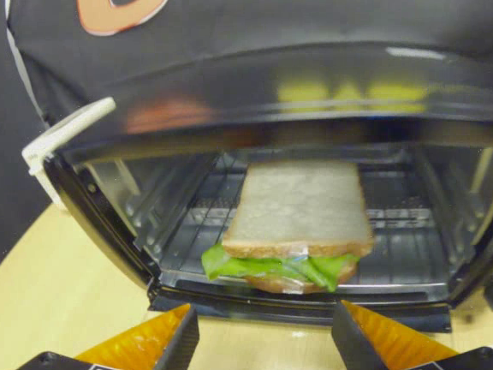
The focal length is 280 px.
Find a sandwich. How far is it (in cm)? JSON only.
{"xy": [294, 245], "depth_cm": 20.5}
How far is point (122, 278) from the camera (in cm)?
32.9
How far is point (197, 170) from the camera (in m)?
0.33
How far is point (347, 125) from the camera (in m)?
0.10
